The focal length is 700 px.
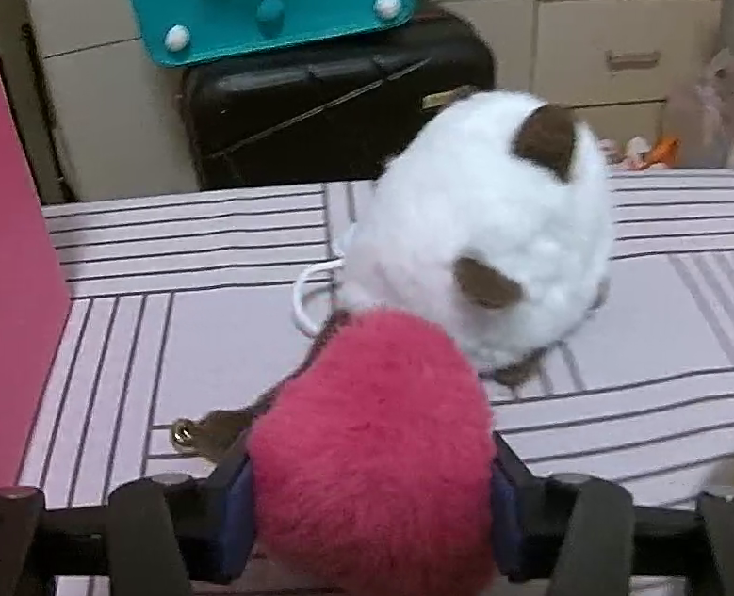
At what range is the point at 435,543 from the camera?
127mm

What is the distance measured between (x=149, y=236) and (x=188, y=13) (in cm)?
50.8

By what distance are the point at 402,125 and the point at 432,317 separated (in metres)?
0.626

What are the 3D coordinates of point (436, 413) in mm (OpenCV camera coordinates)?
(14, 23, 137)

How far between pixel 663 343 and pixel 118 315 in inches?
7.22

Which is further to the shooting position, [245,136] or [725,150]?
[725,150]

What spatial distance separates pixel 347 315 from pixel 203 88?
585 millimetres

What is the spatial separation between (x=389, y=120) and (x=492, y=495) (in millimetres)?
677

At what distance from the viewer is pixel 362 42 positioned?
0.739 meters

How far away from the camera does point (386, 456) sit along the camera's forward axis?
0.131m

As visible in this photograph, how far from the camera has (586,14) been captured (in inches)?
38.01

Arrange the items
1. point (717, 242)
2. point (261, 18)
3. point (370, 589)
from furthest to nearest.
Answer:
point (261, 18)
point (717, 242)
point (370, 589)

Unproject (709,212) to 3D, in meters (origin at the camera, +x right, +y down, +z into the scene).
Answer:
(0.145, -0.036, 0.271)

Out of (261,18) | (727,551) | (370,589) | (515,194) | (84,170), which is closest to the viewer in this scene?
(727,551)

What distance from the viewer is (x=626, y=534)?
0.288 ft

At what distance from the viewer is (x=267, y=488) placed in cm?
13.5

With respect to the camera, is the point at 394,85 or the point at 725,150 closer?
the point at 394,85

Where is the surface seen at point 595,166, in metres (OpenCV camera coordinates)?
(0.063, -0.036, 0.185)

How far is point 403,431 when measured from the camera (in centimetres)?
13.4

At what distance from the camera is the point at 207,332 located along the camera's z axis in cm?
22.6

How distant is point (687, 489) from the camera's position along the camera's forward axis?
17.3 cm

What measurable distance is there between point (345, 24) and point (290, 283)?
562mm
